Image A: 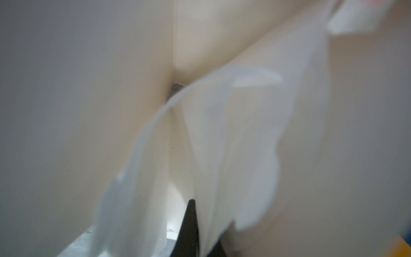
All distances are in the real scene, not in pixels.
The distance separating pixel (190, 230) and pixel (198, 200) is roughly 2 cm.
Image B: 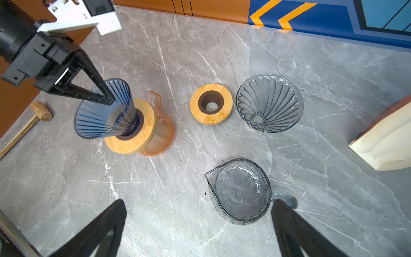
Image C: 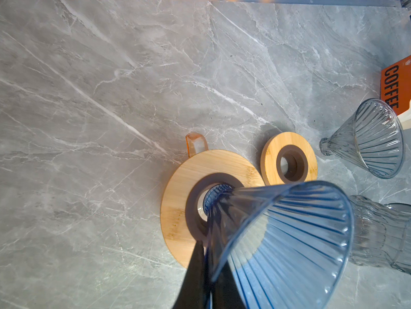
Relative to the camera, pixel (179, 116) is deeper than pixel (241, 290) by 19 cm.
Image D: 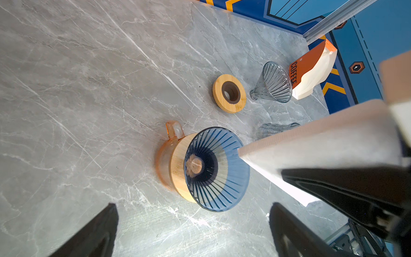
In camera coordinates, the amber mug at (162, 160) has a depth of 30 cm.
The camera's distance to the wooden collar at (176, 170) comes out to 23 cm.
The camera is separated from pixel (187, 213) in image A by 8 cm.
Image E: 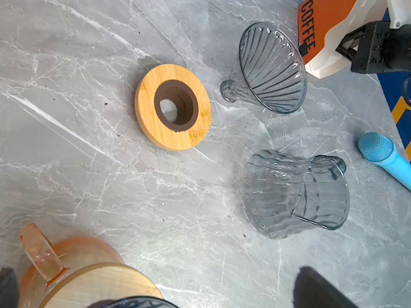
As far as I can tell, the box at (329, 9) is 47 cm from the camera.
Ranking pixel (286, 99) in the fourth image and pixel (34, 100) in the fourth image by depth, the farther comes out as pixel (286, 99) in the fourth image.
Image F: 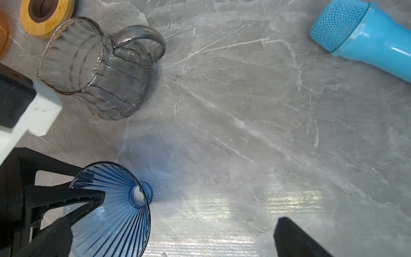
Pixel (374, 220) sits 23 cm from the camera.
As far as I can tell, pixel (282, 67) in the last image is 25 cm from the camera.
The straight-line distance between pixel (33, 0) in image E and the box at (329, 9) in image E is 44 cm.
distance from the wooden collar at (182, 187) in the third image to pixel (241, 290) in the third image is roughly 9 cm
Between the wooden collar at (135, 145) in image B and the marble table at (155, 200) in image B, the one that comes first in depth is the wooden collar.
